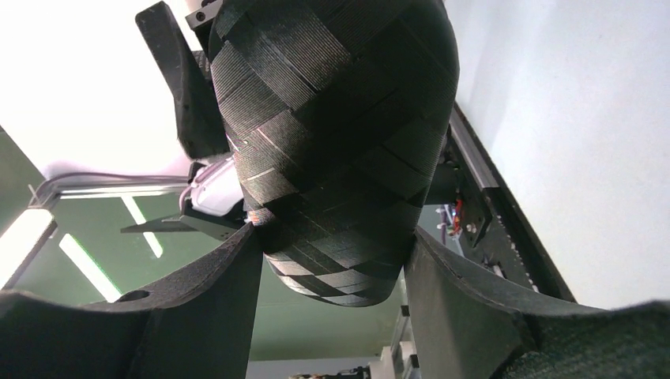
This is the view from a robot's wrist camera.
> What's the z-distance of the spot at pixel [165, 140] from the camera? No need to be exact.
32 inches.
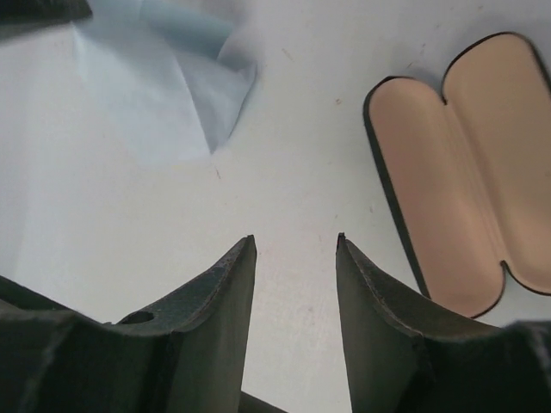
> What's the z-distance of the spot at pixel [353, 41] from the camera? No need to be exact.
11 inches.
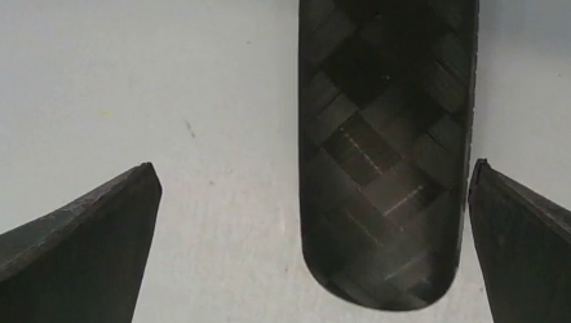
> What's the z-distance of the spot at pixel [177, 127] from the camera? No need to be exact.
10 inches.
